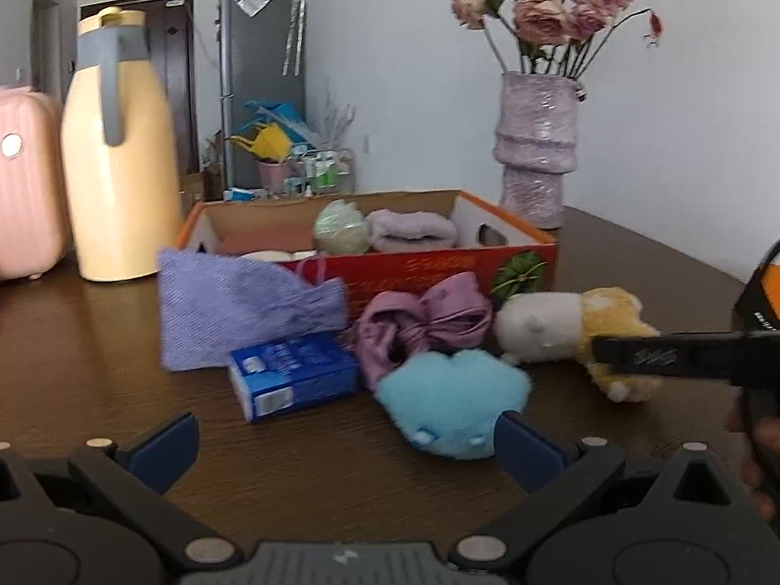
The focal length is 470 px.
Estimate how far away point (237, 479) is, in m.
0.24
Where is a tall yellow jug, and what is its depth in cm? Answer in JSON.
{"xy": [117, 132], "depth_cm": 41.2}
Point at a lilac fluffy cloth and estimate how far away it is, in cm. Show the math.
Location: (390, 230)
Endpoints: (369, 231), (457, 231)
Apparent size = 457 - 369 = 88 px
True size ~ 10.7 cm
Depth = focal length * true size / apparent size = 470 * 10.7 / 88 = 57.1 cm
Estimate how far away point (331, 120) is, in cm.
248.0
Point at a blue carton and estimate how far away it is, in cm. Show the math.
Location: (293, 373)
Endpoints: (235, 389), (352, 356)
Apparent size = sqrt((352 - 235)**2 + (389 - 356)**2) = 122 px
True size ~ 7.9 cm
Depth = focal length * true size / apparent size = 470 * 7.9 / 122 = 30.4 cm
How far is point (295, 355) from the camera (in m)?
0.30
